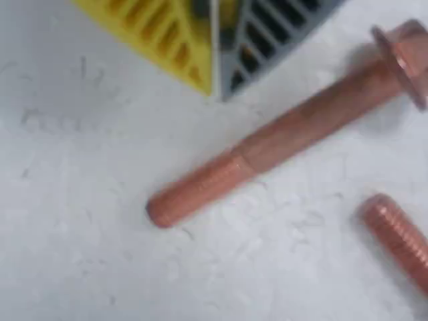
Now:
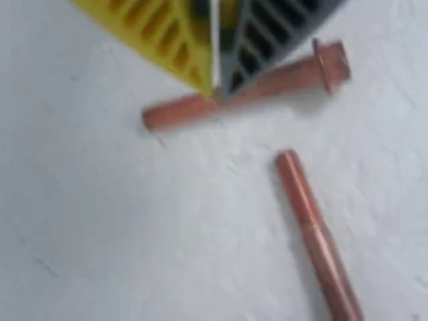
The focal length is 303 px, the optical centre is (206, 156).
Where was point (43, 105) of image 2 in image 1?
out of view
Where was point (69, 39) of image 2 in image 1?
out of view
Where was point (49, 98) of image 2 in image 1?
out of view
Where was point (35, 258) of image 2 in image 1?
out of view
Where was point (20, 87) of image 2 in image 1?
out of view
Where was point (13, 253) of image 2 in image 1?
out of view
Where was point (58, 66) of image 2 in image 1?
out of view
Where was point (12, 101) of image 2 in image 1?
out of view
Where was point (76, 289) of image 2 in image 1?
out of view
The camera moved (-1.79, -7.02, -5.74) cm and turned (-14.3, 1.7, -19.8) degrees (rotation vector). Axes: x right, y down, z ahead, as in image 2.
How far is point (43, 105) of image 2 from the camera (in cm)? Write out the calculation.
Match in image 1: out of view, so can't triangulate
Depth by eye ≈ 21.9 cm
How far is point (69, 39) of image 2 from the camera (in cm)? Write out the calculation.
Match in image 1: out of view, so can't triangulate
Depth by eye ≈ 22.2 cm
